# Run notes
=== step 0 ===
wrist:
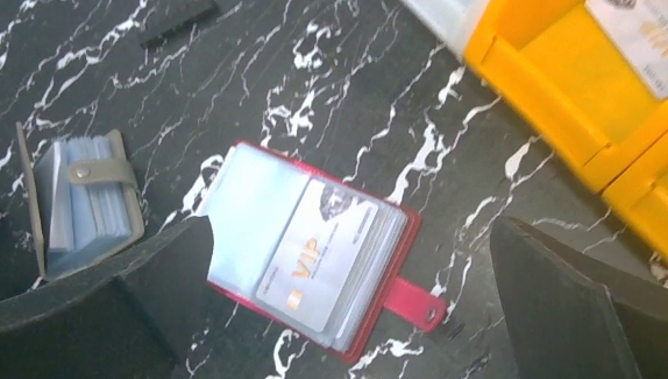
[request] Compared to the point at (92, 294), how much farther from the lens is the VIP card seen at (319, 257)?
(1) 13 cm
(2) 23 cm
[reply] 2
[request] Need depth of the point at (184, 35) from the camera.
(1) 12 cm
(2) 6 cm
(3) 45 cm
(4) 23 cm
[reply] 3
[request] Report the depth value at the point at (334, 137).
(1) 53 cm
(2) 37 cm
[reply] 2
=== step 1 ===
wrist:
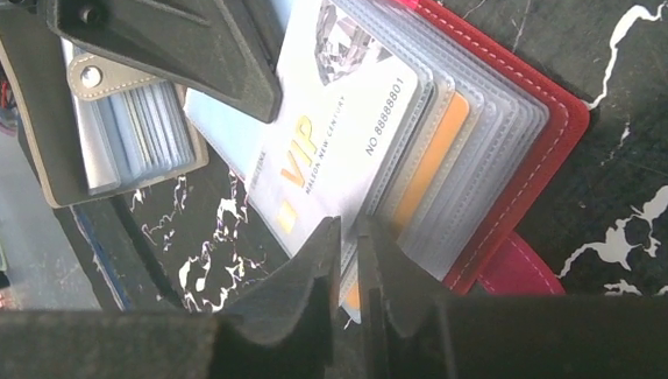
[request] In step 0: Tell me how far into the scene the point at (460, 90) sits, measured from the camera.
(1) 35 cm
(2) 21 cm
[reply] 1
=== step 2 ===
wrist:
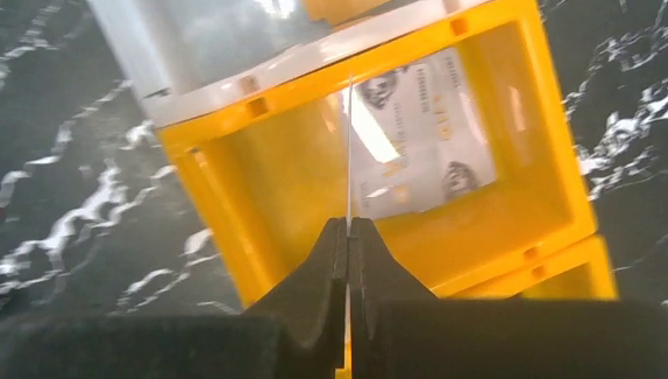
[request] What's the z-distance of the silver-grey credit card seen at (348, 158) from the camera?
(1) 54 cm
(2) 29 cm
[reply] 2
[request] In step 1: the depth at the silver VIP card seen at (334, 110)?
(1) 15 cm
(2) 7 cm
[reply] 1
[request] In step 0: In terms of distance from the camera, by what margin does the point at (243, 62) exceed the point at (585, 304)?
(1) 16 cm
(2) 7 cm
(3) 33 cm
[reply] 3
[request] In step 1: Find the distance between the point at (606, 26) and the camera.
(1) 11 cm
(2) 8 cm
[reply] 1
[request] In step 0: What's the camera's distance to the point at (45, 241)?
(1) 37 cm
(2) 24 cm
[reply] 1
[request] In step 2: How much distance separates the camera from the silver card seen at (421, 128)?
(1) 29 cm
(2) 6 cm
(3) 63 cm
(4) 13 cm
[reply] 1
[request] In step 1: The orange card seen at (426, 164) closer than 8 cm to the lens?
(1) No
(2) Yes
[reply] 1
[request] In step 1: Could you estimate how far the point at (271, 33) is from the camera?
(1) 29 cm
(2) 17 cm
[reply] 2
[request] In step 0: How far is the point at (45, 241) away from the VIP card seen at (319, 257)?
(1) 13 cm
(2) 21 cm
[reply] 2
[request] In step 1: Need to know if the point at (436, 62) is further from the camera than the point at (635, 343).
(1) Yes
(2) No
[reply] 1
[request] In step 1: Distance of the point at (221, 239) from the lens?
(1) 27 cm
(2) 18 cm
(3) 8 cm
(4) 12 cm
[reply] 1
